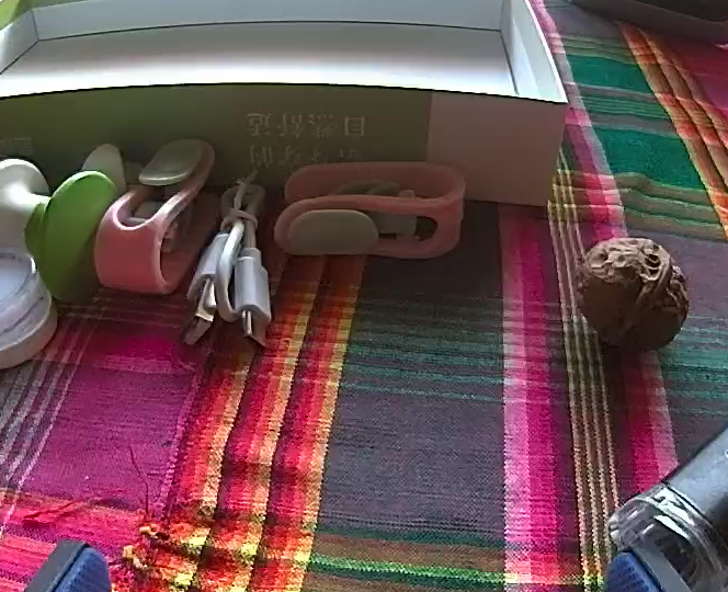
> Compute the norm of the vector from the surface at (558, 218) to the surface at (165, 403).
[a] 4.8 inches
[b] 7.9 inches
[a]
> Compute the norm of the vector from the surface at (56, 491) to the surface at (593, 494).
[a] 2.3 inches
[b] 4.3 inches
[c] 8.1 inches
[b]
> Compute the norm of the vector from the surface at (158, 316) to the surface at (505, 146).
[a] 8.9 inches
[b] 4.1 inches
[b]
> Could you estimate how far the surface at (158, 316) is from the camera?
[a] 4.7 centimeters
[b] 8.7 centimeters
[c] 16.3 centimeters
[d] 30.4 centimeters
[c]
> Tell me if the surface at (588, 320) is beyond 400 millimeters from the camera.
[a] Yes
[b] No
[b]
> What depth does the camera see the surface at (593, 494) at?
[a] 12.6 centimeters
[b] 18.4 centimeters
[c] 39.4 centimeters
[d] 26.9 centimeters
[a]
